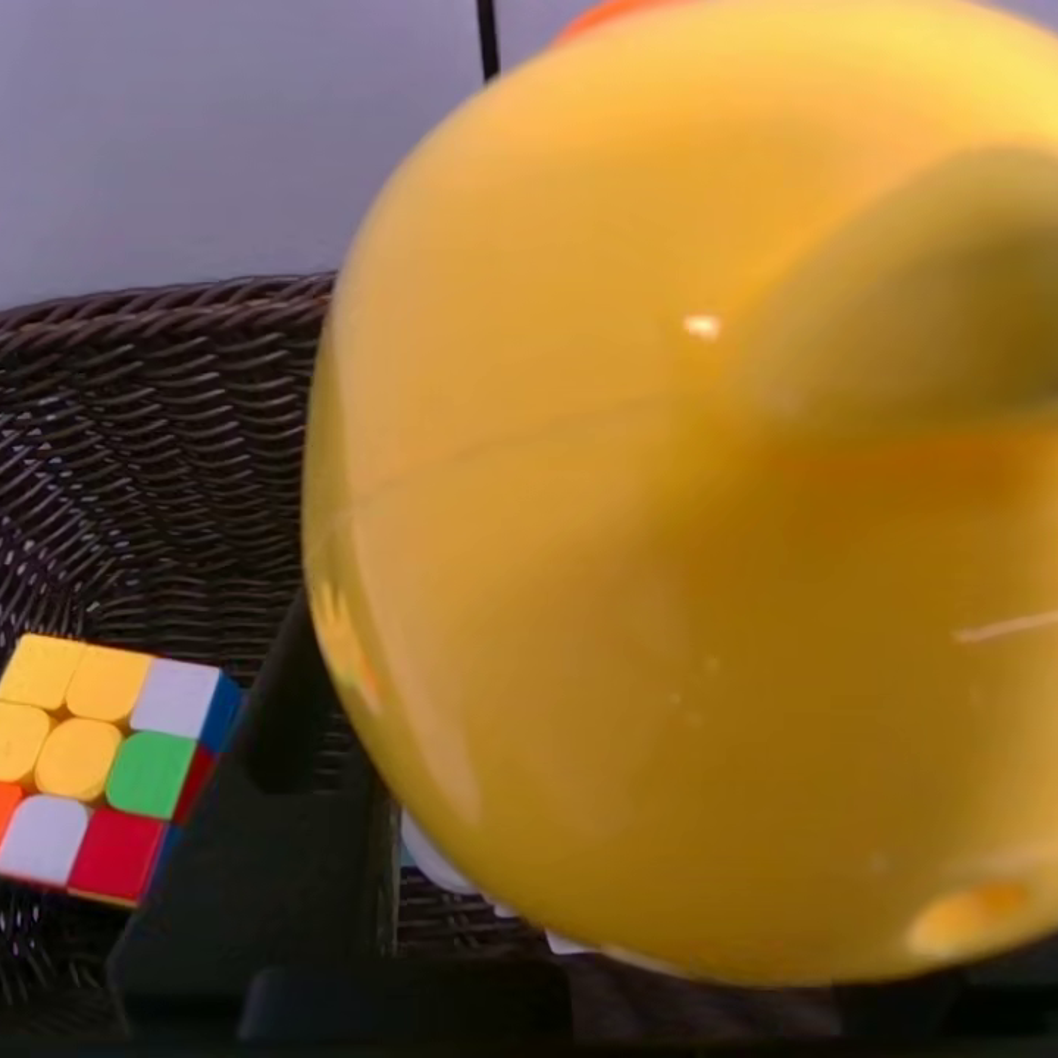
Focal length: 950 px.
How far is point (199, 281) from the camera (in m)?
0.251
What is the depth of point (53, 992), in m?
0.246
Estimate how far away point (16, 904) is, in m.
0.256
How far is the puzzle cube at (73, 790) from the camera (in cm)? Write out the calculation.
Real size ≈ 5.5 cm
Endpoints: (29, 882), (140, 655)
Size in the image = √((140 − 29)² + (882 − 655)²) = 253 px
Distance = focal length × real size / size in the image = 950 × 5.5 / 253 = 20.7 cm
